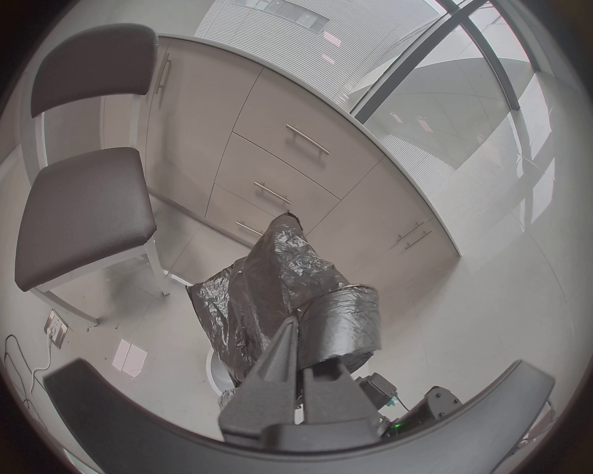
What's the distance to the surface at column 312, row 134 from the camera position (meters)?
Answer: 0.428m, roughly.
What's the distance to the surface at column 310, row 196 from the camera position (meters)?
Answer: 0.579m, roughly.
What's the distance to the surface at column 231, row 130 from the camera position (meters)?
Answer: 0.438m, roughly.
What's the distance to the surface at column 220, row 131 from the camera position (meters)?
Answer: 0.441m, roughly.
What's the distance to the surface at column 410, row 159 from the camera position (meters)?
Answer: 0.855m, roughly.
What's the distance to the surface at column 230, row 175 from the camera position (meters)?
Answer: 0.552m, roughly.
